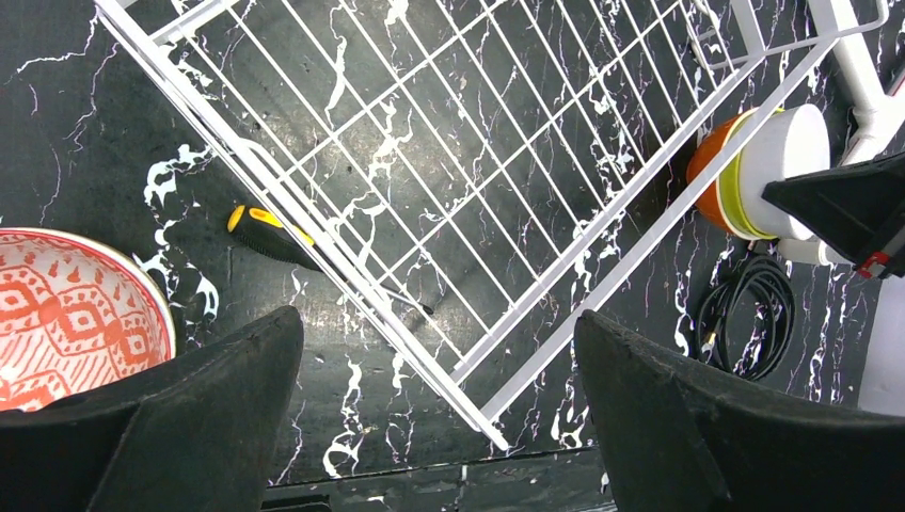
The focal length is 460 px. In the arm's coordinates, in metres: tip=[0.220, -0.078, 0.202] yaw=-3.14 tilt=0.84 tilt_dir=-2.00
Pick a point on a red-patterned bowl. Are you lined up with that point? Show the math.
Red-patterned bowl: pixel (85, 322)
Spot straight below the gripper: (326, 252)
Error right in the image ≈ -0.132 m
Error up in the image ≈ -0.027 m
Image right, in the arm's axes = (cos(yaw), sin(yaw)) = (cos(-3.14), sin(-3.14)) = (-1.000, -0.002)
Image up, in the arm's axes = (-sin(yaw), cos(yaw)) = (0.002, -1.000)
Move = error right * image right + error up * image up = -0.132 * (-1.000, -0.002) + (-0.027) * (0.002, -1.000) = (0.132, 0.027) m
Target = tip + move = (0.220, -0.078) + (0.132, 0.027) = (0.352, -0.051) m
Distance to move = sqrt(0.132^2 + 0.027^2) = 0.135 m
Lined up (within 0.02 m)? 0.135 >= 0.02, so no
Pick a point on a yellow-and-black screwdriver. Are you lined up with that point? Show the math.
Yellow-and-black screwdriver: pixel (255, 228)
Spot straight below the gripper: (326, 252)
Error right in the image ≈ -0.046 m
Error up in the image ≈ 0.020 m
Image right, in the arm's axes = (cos(yaw), sin(yaw)) = (cos(-3.14), sin(-3.14)) = (-1.000, -0.002)
Image up, in the arm's axes = (-sin(yaw), cos(yaw)) = (0.002, -1.000)
Move = error right * image right + error up * image up = -0.046 * (-1.000, -0.002) + 0.020 * (0.002, -1.000) = (0.046, -0.020) m
Target = tip + move = (0.220, -0.078) + (0.046, -0.020) = (0.266, -0.098) m
Distance to move = sqrt(0.046^2 + (-0.020)^2) = 0.050 m
Lined up (within 0.02 m)? 0.050 >= 0.02, so no
